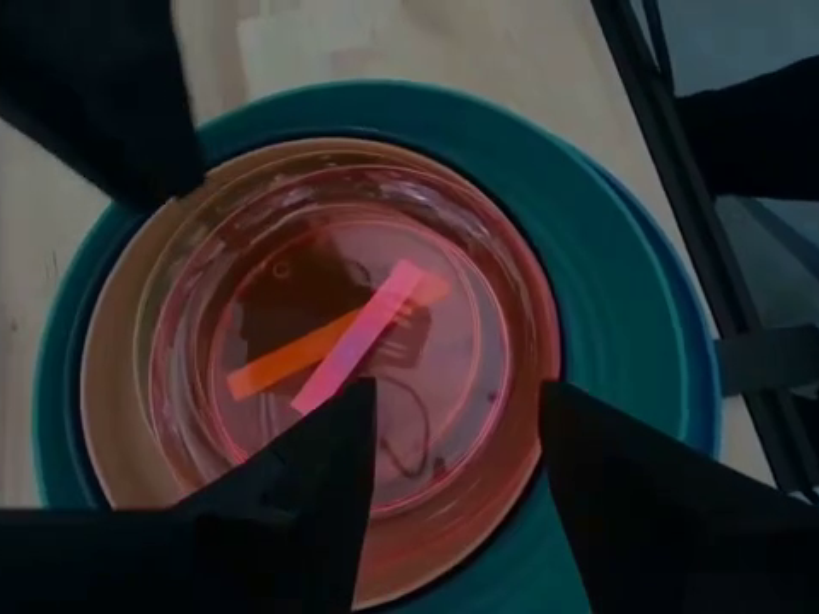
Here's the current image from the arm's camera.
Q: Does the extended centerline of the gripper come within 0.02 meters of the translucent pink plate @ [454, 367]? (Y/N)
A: N
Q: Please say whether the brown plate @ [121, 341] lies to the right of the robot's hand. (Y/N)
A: N
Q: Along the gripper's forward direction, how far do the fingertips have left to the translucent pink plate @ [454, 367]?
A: 4.0 inches along the approach axis.
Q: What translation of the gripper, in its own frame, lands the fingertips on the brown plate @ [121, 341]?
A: It's 5.2 inches left, 1.3 inches down and 4.4 inches forward.
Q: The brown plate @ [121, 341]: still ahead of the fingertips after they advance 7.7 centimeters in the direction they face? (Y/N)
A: Y
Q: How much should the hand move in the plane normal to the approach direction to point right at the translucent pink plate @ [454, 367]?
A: It's 0.2 inches right and 1.6 inches down.
